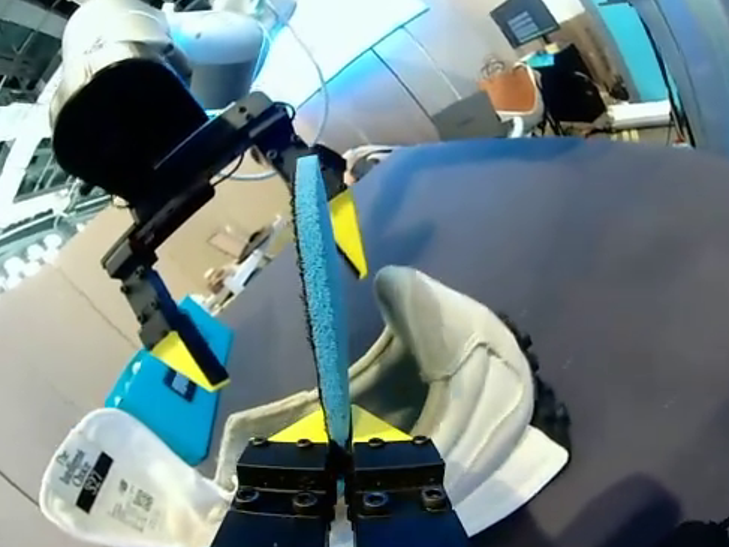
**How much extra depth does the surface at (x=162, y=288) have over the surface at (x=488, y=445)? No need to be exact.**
37 mm.

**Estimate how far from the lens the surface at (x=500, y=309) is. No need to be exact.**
229 mm.

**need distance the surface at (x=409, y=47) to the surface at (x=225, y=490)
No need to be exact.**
2101 mm.

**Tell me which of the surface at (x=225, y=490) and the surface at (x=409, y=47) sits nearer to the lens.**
The surface at (x=225, y=490).

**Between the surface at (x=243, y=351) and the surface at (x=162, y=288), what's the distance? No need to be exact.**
428 mm.

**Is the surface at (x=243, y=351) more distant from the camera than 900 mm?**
No.

